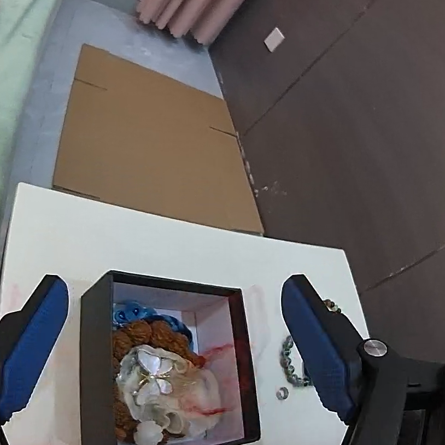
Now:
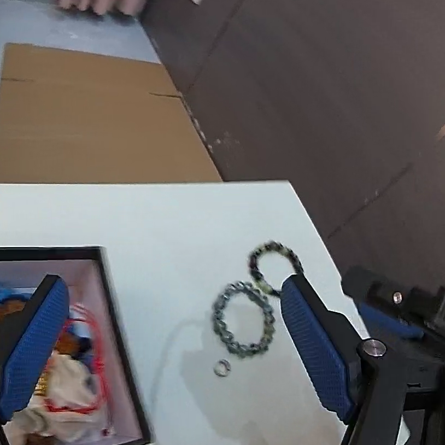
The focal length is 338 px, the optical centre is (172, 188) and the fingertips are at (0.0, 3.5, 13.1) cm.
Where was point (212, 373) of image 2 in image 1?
[276, 396]
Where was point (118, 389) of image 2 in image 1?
[236, 398]
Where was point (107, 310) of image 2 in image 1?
[234, 337]
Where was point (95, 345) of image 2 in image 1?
[215, 362]
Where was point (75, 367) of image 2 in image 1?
[203, 378]
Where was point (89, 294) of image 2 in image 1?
[214, 322]
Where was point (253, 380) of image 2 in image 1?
[302, 406]
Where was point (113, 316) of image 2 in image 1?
[244, 342]
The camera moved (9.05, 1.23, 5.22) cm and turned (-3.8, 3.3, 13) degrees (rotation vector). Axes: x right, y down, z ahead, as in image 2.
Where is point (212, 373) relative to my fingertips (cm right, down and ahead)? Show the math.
In image 1: (276, 396)
Lens distortion: too large to triangulate
Estimated depth ≈ 22.4 cm
Right of the camera ≈ 3.0 cm
Down from the camera ≈ 13.8 cm
From the fingertips = (right, down, depth) − fingertips = (3.0, 13.8, 22.4) − (0.0, 3.5, 13.1) = (3.0, 10.3, 9.3) cm
Would the fingertips close on that exact spot? no
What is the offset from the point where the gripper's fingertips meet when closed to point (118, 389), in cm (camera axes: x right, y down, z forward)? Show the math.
In image 1: (236, 398)
Lens distortion: too large to triangulate
Estimated depth ≈ 15.8 cm
Right of the camera ≈ -3.0 cm
Down from the camera ≈ 10.9 cm
From the fingertips = (right, down, depth) − fingertips = (-3.0, 10.9, 15.8) − (0.0, 3.5, 13.1) = (-3.0, 7.4, 2.7) cm
Would the fingertips close on that exact spot? no
